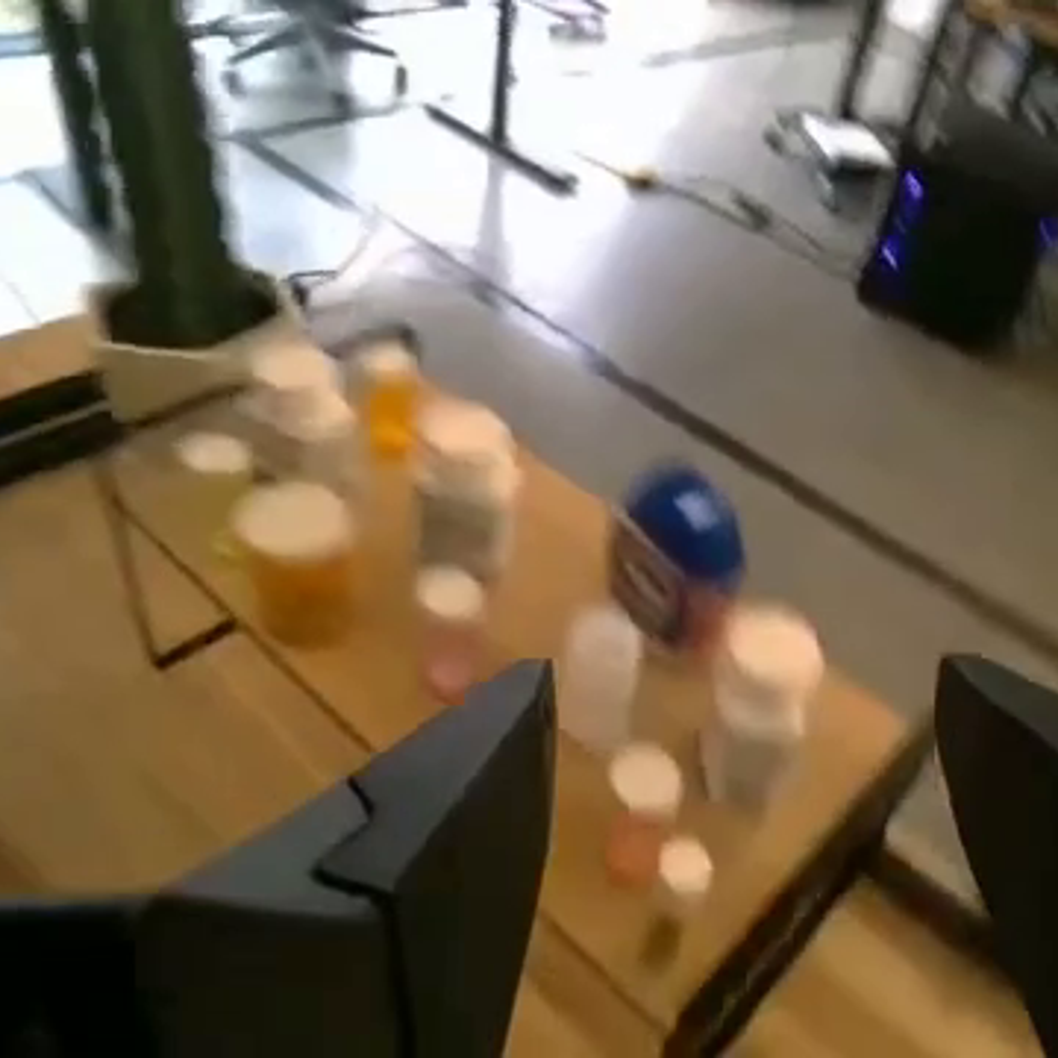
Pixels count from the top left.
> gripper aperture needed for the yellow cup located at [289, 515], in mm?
Looks like 46 mm.
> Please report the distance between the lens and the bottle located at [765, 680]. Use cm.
Close to 37.5 cm.
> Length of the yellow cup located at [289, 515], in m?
I make the yellow cup located at [289, 515] about 0.074 m.
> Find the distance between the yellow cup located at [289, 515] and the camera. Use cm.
Looks like 42.1 cm.
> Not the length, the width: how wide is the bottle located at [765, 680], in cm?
The bottle located at [765, 680]: about 3.9 cm.
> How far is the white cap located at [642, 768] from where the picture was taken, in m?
Its depth is about 0.360 m.
